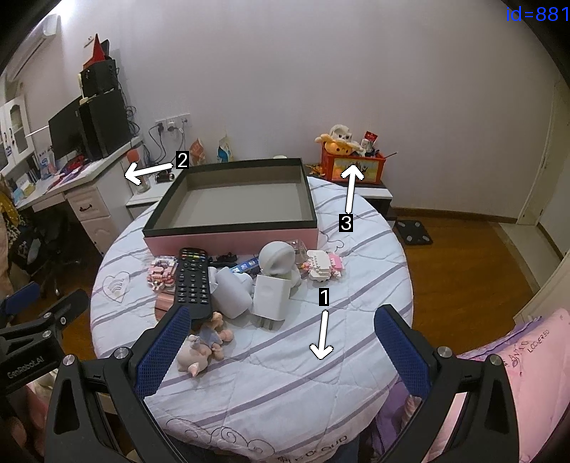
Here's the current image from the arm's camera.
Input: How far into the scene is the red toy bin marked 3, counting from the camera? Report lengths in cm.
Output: 106.2 cm.
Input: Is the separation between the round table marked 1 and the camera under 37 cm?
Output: Yes.
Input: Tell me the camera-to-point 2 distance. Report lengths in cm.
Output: 99.5 cm.
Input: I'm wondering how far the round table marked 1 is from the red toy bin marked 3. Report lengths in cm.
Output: 104.8 cm.
